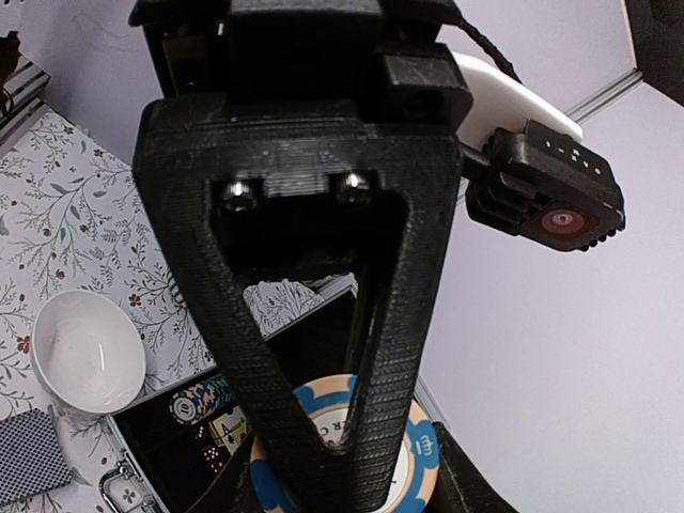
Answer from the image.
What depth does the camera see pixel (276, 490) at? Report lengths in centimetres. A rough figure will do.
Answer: roughly 6 cm
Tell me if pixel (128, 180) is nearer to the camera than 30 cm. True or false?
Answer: false
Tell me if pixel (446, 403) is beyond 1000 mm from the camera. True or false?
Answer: false
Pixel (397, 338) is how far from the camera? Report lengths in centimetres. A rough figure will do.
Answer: roughly 6 cm
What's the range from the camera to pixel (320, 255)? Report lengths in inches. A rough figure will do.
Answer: roughly 4 in
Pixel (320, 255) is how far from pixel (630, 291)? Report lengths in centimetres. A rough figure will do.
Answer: roughly 60 cm
